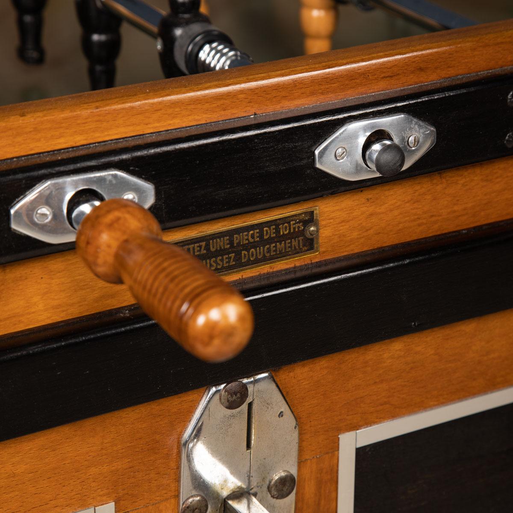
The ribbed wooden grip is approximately 1.2 inches in width.
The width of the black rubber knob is 0.7 inches.
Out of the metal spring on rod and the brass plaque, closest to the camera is the brass plaque.
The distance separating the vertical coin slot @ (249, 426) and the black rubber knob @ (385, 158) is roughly 7.5 inches.
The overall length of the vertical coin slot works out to 1.2 inches.
